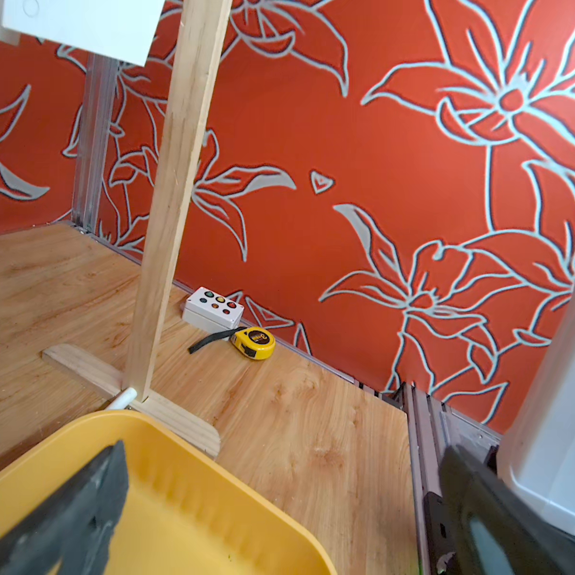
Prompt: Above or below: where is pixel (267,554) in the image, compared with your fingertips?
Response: below

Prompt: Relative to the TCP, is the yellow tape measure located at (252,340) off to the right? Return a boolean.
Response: false

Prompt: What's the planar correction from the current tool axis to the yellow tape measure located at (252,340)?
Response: left: 0.050 m; down: 0.215 m

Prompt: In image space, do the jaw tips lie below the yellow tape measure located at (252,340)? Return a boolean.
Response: true

